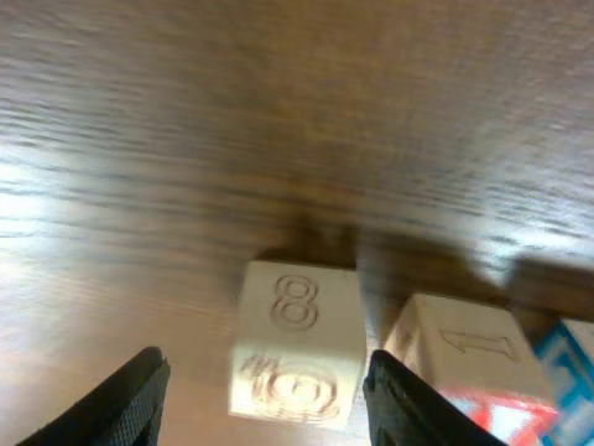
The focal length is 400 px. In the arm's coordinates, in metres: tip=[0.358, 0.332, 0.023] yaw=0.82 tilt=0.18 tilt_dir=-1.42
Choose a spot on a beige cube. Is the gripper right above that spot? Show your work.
Beige cube: at (297, 341)
Going straight down, the gripper lands at: (262, 369)
Gap right in the picture ≈ 0.008 m
Gap up in the picture ≈ 0.009 m
Picture right, in the arm's axes = (cos(yaw), sin(yaw)) = (cos(0.82), sin(0.82)) = (0.682, 0.731)
Picture up, in the arm's axes = (-sin(yaw), cos(yaw)) = (-0.731, 0.682)
Move = gap right × picture right + gap up × picture up = 0.008 × (0.682, 0.731) + 0.009 × (-0.731, 0.682) = (-0.001, 0.012) m
Goal = tip + move = (0.358, 0.332) + (-0.001, 0.012) = (0.357, 0.344) m
Distance to move = √((-0.001)² + 0.012²) = 0.012 m
Lined up (within 0.02 m)? 0.012 < 0.02, so yes
